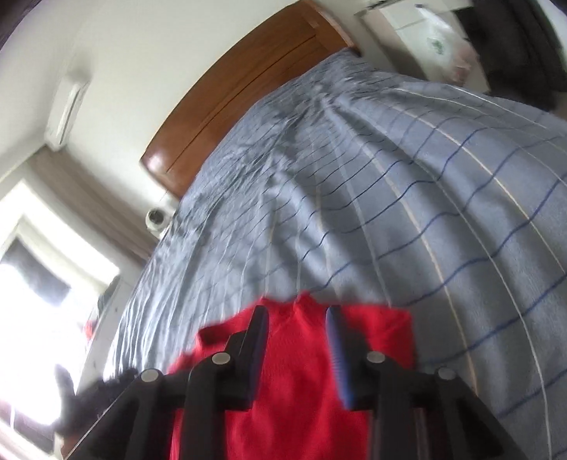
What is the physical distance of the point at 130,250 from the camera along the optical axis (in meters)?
2.126

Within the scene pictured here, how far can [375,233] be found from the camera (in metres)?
0.216

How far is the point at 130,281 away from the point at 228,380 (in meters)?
2.560

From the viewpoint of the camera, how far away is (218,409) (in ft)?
0.174

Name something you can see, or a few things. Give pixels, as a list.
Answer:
- bright window (38, 279)

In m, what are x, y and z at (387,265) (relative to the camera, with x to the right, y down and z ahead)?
(0.087, 0.029, 0.186)

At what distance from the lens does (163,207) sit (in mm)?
2149

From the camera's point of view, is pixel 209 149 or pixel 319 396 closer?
pixel 319 396

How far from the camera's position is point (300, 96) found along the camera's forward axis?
103.7 cm

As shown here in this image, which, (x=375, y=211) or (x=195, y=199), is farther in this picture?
(x=195, y=199)

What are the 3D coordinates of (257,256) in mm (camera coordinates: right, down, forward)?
(-38, 39, 350)

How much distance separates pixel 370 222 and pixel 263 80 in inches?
56.07

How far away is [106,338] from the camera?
5.134ft

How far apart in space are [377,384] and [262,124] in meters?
1.160

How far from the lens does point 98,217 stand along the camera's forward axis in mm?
1900

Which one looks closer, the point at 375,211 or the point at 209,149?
the point at 375,211

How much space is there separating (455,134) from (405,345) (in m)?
0.216

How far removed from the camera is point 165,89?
4.691 ft
